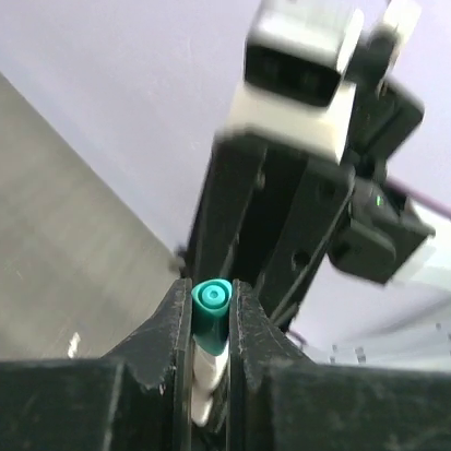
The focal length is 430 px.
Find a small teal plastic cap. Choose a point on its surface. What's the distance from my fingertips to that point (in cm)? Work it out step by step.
Where the fingertips would meet: pixel (206, 290), depth ≈ 14.9 cm
Small teal plastic cap: pixel (211, 295), depth ≈ 12.6 cm
Ahead = object depth - fingertip depth = 12.6 - 14.9 = -2.3 cm
Right of the fingertips ≈ 0.2 cm
Down from the fingertips ≈ -0.1 cm
Total distance = sqrt(ahead^2 + right^2 + down^2) = sqrt((-2.3)^2 + 0.2^2 + (-0.1)^2) = 2.3 cm
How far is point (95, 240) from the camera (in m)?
0.564
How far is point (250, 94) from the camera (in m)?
0.201
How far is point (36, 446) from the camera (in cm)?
3.1
